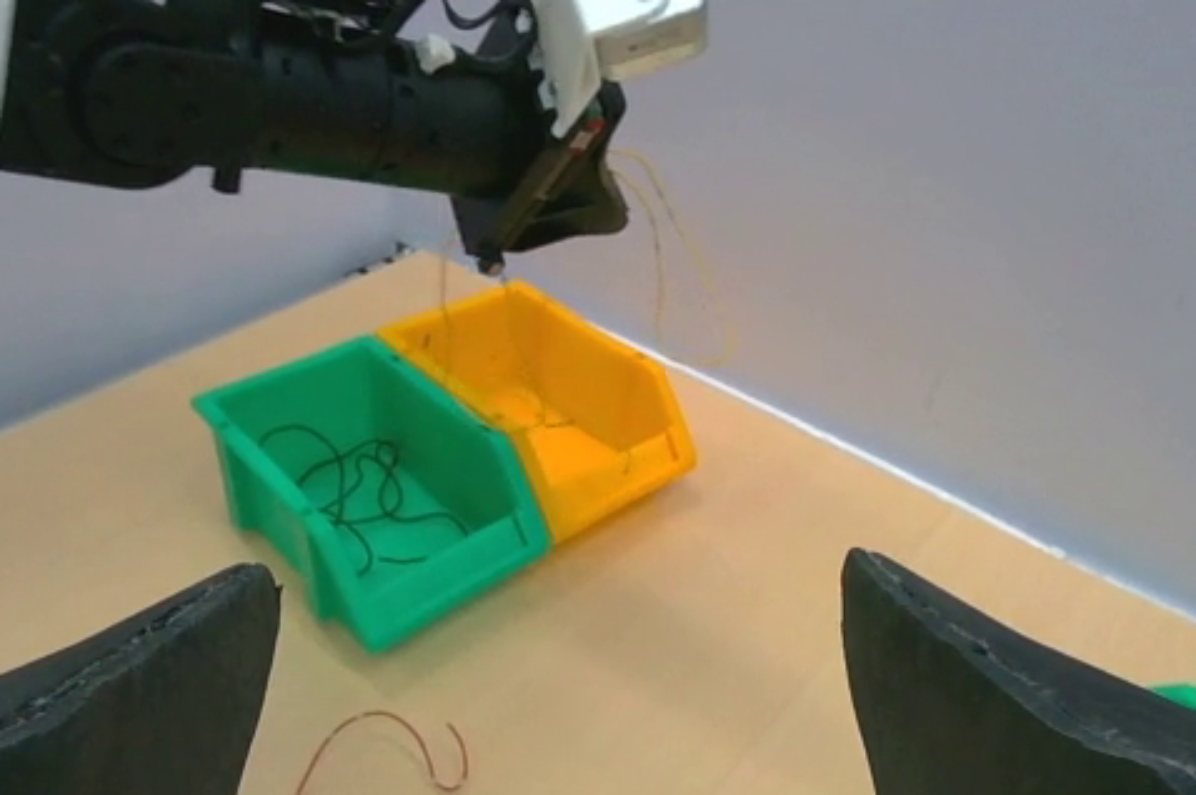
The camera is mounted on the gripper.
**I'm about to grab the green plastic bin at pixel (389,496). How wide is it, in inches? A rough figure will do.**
roughly 5 in

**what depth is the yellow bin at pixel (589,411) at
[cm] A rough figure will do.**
roughly 67 cm

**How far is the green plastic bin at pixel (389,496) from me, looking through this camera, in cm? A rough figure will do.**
roughly 61 cm

